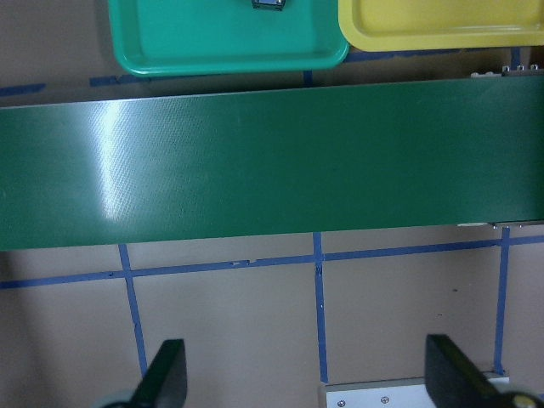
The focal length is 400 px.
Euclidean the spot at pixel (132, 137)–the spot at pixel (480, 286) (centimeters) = 46.1
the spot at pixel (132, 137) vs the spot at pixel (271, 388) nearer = spot at pixel (132, 137)
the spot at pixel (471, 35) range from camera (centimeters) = 41.2
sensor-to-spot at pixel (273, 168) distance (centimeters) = 40.6
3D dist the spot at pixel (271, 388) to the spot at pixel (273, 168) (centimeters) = 32.7
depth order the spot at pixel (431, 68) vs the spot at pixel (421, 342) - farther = spot at pixel (421, 342)
